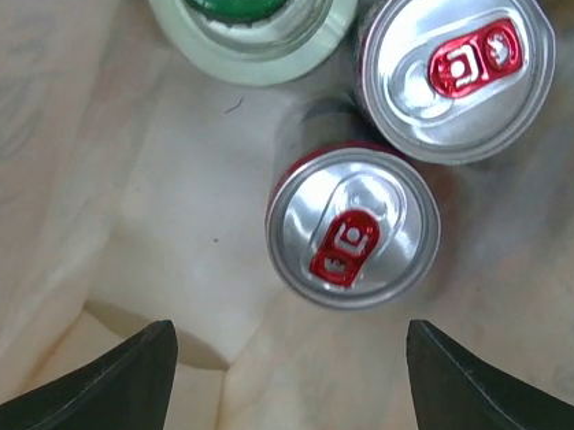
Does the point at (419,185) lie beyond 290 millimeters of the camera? no
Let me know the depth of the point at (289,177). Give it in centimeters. Around 16 centimeters.
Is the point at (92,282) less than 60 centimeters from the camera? yes
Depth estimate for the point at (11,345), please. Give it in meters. It's roughly 0.23 meters from the lens.
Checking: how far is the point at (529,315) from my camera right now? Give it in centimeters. 14 centimeters or so.
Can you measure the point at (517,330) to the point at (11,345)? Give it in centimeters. 21 centimeters or so.
